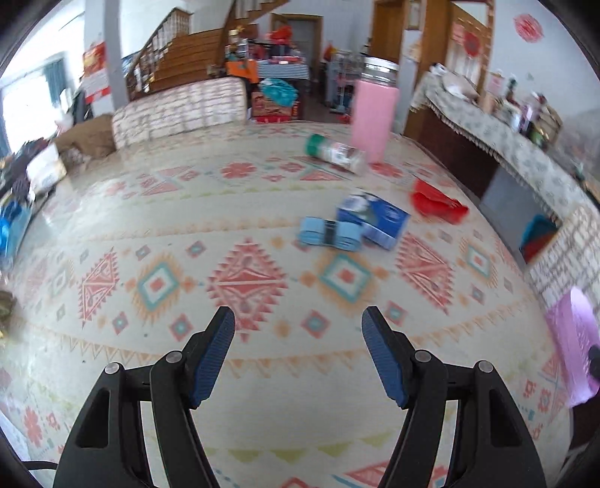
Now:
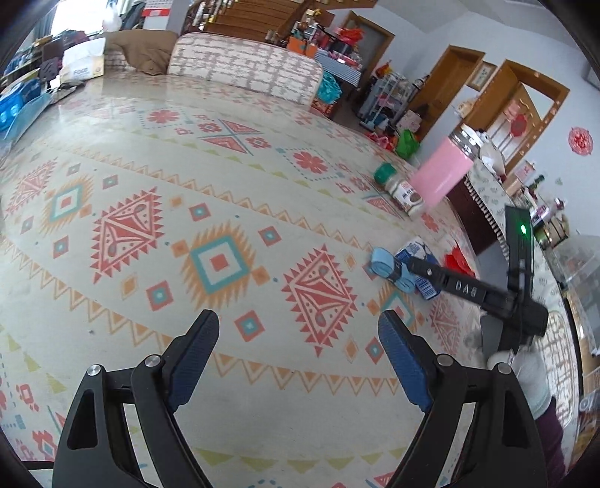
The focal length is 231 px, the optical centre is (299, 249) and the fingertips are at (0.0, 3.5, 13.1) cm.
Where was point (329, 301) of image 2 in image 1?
[254, 287]
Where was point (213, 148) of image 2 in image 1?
[151, 198]
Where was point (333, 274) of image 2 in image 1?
[258, 260]
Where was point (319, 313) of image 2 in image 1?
[243, 301]
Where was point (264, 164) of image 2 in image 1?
[192, 191]
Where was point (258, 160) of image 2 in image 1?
[188, 191]
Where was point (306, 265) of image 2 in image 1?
[229, 262]
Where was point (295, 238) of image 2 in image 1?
[219, 243]
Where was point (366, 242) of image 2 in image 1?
[297, 218]
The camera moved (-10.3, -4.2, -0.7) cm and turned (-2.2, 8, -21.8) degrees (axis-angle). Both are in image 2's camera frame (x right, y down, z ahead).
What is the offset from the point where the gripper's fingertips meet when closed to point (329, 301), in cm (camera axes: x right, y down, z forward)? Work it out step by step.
In image 1: (254, 287)
Lens distortion: small
Without the rotation = (254, 287) rotated by (2.2, -8, 21.8) degrees = (211, 253)
Disparity in x = 211 − 329 = -118 px
Pixels from centre = 211 − 299 = -88 px
Depth = (focal length × move right − pixels from centre × move ahead) / disparity = (231 × (-10.3) − (-88) × (-0.7)) / (-118) = (-2379.3 − 61.6) / (-118) = -2440.9 / (-118) = 20.7 cm
Right of the camera = (x − centre x) × depth / focal length = (329 − 299) × 20.7 / 231 = 2.7 cm
Down from the camera = (y − centre y) × depth / focal length = (301 − 249) × 20.7 / 231 = 4.7 cm
Offset = (right, down, depth) − fingertips = (2.7, 4.7, 20.7) − (0.0, 3.5, 13.1) = (2.7, 1.2, 7.6) cm
Between the fingers? no
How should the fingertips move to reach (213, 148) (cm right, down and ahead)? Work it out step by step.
In image 1: (151, 198)
Lens distortion: too large to triangulate
Estimated depth ≈ 26.5 cm
Right of the camera ≈ -11.1 cm
Down from the camera ≈ -13.2 cm
Offset = (right, down, depth) − fingertips = (-11.1, -13.2, 26.5) − (0.0, 3.5, 13.1) = (-11.1, -16.7, 13.4) cm
Between the fingers? no
